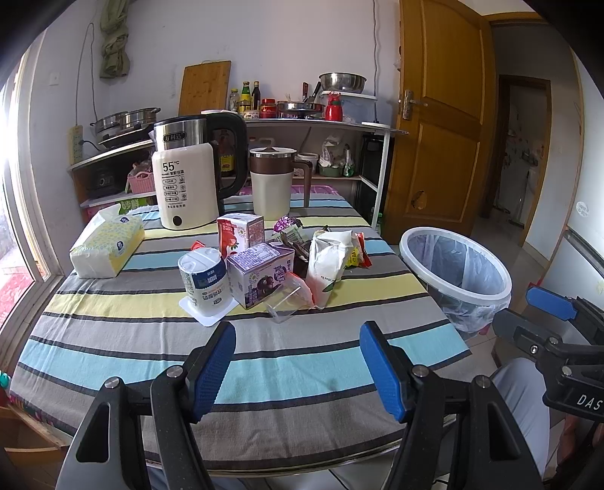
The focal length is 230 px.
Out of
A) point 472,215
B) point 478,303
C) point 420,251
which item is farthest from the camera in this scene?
point 472,215

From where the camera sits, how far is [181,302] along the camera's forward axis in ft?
0.828

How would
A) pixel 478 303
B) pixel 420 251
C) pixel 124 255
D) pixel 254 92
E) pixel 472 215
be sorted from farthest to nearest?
pixel 472 215 > pixel 254 92 > pixel 420 251 > pixel 124 255 > pixel 478 303

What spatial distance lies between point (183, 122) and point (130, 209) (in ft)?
3.305

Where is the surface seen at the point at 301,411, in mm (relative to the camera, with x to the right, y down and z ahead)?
(2, 117, 157)

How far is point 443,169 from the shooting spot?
45.48 inches

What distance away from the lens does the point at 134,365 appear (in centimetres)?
17.1

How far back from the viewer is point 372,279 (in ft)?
0.999

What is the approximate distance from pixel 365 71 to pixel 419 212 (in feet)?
3.335

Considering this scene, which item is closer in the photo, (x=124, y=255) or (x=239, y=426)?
(x=239, y=426)

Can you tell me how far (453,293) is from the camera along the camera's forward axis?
0.913 feet

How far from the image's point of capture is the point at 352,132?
50.78 inches

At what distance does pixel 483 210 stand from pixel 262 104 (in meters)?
2.781

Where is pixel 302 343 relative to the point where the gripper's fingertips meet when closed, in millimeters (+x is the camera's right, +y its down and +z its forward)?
(3, 43, 87)

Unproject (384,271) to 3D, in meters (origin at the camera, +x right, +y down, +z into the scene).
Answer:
(0.123, 0.012, 0.323)

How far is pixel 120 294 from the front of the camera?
9.85 inches

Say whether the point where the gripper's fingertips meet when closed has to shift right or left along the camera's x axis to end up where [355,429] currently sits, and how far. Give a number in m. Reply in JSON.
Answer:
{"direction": "right", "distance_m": 0.043}

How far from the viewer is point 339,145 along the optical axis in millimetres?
1268

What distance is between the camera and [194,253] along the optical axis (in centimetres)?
23.3

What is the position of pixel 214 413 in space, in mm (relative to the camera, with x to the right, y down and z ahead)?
(-68, 120, 148)

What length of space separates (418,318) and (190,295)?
0.852ft

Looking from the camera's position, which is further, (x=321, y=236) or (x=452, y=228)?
(x=452, y=228)

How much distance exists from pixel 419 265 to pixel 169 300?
1.177 ft

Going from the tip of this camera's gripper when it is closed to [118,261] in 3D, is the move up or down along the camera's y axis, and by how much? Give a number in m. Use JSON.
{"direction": "up", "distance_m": 0.038}

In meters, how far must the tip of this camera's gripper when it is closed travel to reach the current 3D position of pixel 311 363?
0.087

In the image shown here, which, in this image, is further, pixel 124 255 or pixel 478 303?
pixel 124 255

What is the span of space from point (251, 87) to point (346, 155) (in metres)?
0.735
